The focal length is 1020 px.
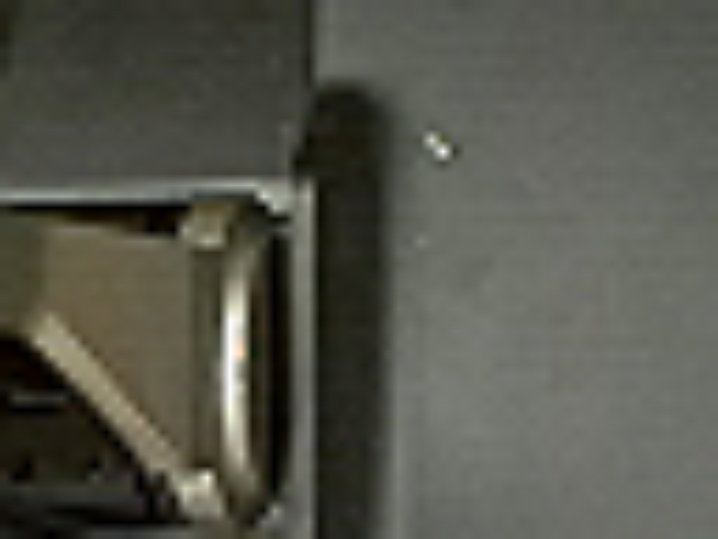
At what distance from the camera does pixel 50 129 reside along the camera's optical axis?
1.575 feet

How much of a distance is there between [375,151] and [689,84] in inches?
4.54

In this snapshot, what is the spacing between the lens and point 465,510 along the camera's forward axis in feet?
1.275

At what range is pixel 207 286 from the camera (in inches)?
12.71

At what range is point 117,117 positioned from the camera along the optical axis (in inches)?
18.63

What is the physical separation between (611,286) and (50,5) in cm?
30.3

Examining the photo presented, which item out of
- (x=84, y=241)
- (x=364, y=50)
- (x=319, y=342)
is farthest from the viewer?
(x=364, y=50)

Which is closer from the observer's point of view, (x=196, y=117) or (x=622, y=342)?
(x=622, y=342)

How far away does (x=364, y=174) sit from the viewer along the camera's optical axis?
41.4cm

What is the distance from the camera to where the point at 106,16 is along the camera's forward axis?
1.610 ft

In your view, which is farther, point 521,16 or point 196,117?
point 196,117

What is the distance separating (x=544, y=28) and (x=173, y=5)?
0.176 m

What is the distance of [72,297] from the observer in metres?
0.264

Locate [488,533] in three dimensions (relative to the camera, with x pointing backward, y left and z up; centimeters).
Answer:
(-38.7, -4.4, -9.5)

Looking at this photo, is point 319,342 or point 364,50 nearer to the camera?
point 319,342

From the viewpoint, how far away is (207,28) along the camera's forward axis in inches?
18.69

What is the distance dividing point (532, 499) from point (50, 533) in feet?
0.696

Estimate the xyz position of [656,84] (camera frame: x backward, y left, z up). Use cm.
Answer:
(-40.8, -10.8, 7.0)

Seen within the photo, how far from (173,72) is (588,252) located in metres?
0.203

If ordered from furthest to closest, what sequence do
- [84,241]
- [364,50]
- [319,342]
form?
[364,50] > [319,342] > [84,241]

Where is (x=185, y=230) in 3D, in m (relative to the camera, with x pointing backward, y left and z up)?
(-0.345, 0.059, 0.014)

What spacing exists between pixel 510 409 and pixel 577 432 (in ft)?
0.078

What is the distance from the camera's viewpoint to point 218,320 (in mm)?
328
